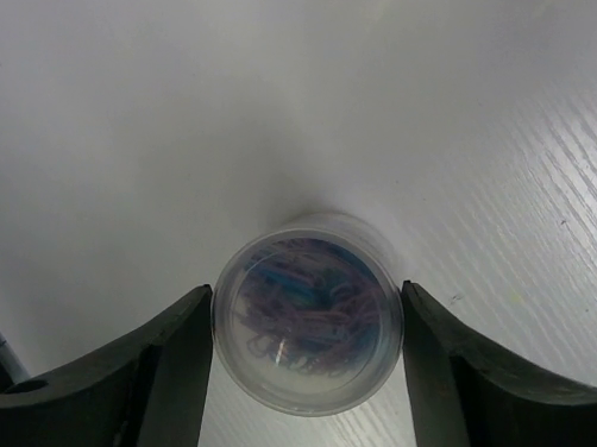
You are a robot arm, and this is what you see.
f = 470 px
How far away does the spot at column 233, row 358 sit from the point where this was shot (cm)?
around 16.3 cm
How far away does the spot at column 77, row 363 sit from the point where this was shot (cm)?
around 8.9 cm
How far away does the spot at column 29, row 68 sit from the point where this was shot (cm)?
around 20.9 cm
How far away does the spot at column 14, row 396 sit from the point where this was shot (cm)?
around 6.6 cm
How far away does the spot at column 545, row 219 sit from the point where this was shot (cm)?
around 17.3 cm
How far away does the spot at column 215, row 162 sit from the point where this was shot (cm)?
around 19.6 cm
